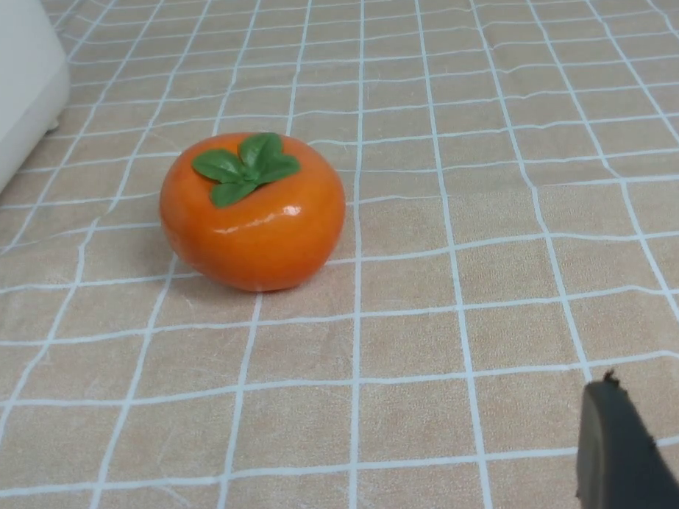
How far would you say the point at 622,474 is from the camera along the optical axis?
8.0 centimetres

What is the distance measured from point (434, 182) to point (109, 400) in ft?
0.662

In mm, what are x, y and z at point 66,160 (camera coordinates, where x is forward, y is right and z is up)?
(454, -175, 60)

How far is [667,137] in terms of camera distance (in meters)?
0.379

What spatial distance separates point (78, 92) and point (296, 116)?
18.6cm

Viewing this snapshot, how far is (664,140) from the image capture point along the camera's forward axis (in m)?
0.377

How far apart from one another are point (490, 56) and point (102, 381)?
350 millimetres

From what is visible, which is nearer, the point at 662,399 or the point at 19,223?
the point at 662,399

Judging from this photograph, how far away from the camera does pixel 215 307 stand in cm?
32.5

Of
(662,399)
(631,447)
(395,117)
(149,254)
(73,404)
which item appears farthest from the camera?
(395,117)

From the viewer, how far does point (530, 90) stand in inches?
17.45

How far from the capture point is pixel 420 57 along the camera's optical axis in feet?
1.661

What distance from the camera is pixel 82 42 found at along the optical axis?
2.004 feet

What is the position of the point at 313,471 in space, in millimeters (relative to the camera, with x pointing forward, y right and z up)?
(249, -10, -81)

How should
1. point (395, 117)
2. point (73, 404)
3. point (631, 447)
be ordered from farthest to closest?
point (395, 117) > point (73, 404) > point (631, 447)

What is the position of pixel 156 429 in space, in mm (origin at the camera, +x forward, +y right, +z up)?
(277, -73, -70)

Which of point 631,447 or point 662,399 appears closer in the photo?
point 631,447

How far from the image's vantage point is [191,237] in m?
0.294

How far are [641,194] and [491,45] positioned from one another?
8.35 inches

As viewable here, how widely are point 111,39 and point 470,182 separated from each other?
385 mm

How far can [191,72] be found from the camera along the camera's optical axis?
53.7 centimetres

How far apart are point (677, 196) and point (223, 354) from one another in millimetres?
240

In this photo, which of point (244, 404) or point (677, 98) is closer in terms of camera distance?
point (244, 404)
